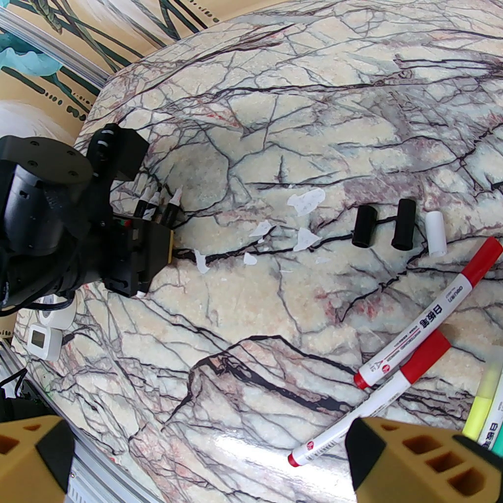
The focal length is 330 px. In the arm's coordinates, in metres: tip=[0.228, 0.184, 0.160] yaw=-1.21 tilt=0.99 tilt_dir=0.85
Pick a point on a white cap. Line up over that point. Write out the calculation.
White cap: pixel (434, 222)
Where the gripper would land: (347, 383)
Error right in the image: about 0.083 m
Error up in the image: about 0.102 m
Image right, in the arm's axes = (cos(yaw), sin(yaw)) = (cos(-1.21), sin(-1.21)) = (0.353, -0.936)
Image up, in the arm's axes = (-sin(yaw), cos(yaw)) = (0.936, 0.353)
Move = error right * image right + error up * image up = 0.083 * (0.353, -0.936) + 0.102 * (0.936, 0.353) = (0.125, -0.042) m
New position = tip + move = (0.228, 0.184) + (0.125, -0.042) = (0.353, 0.142) m
Length of the move = sqrt(0.125^2 + (-0.042)^2) = 0.132 m
Lined up before moving (within 0.02 m)? 0.132 >= 0.02, so no
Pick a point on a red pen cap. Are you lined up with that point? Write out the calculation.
Red pen cap: pixel (434, 346)
Where the gripper would land: (347, 383)
Error right in the image: about 0.067 m
Error up in the image: about 0.017 m
Image right, in the arm's axes = (cos(yaw), sin(yaw)) = (cos(-1.21), sin(-1.21)) = (0.353, -0.936)
Image up, in the arm's axes = (-sin(yaw), cos(yaw)) = (0.936, 0.353)
Move = error right * image right + error up * image up = 0.067 * (0.353, -0.936) + 0.017 * (0.936, 0.353) = (0.040, -0.057) m
New position = tip + move = (0.228, 0.184) + (0.040, -0.057) = (0.268, 0.127) m
Length of the move = sqrt(0.040^2 + (-0.057)^2) = 0.070 m
Lined up (within 0.02 m)? 0.070 >= 0.02, so no
